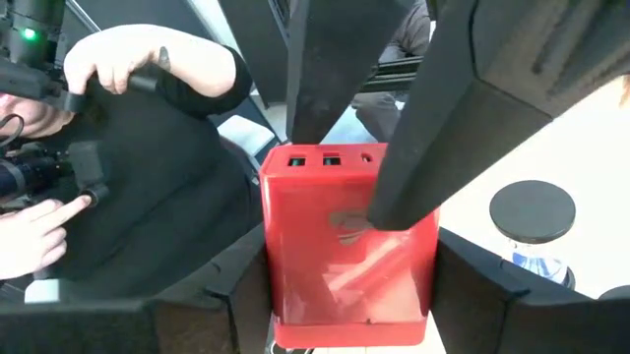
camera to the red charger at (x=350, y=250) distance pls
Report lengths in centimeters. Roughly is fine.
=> Approx. 8 centimeters.
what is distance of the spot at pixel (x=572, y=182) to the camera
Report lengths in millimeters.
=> Approx. 304 millimeters.
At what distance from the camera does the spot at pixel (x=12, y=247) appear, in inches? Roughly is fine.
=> Approx. 16 inches.
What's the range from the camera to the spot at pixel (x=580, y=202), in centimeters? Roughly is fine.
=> Approx. 29 centimeters.
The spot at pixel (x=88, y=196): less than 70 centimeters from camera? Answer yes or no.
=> Yes.
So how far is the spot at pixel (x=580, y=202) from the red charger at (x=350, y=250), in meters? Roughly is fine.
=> Approx. 0.31 meters.
